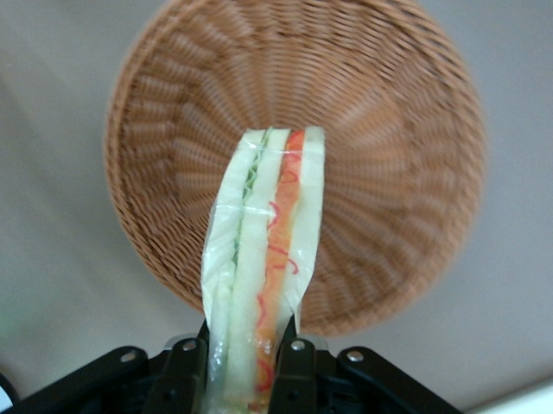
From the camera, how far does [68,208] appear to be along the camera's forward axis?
14.54 inches

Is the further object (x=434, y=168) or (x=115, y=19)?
(x=115, y=19)

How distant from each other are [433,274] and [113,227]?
320 mm

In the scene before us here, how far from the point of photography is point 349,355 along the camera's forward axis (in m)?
0.109

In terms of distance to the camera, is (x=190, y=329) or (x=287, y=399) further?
(x=190, y=329)

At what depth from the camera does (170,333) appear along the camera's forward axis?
0.393 meters

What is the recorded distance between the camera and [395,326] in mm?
335

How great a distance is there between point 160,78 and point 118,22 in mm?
85

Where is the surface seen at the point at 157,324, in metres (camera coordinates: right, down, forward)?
(-0.143, 0.134, 0.393)

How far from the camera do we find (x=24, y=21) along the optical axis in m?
0.317

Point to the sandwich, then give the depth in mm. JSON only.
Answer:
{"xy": [263, 259], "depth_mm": 139}

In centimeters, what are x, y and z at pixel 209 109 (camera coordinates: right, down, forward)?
(-6.1, -9.1, 29.6)

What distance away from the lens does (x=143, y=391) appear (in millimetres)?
104

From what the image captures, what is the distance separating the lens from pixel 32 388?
46.8 cm

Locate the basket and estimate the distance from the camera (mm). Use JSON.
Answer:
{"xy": [389, 129], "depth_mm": 273}

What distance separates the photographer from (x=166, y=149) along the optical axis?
0.309 metres

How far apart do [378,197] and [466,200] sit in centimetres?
6.9

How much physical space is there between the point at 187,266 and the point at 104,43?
22.2 centimetres

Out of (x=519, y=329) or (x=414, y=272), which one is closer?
(x=414, y=272)
